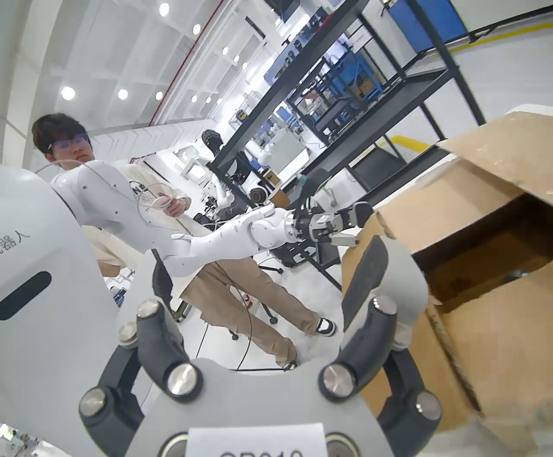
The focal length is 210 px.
Of the point at (x=431, y=83) and the point at (x=374, y=351), nearest the camera position is the point at (x=374, y=351).
Of the point at (x=345, y=144) and the point at (x=446, y=387), nearest the camera position is the point at (x=446, y=387).
Of the point at (x=73, y=180) and the point at (x=64, y=247), nearest the camera position is the point at (x=64, y=247).
The point at (x=452, y=403) sits 13.4 centimetres from the camera.
The distance of the point at (x=452, y=403) from the point at (x=345, y=144) is about 82.0 centimetres.
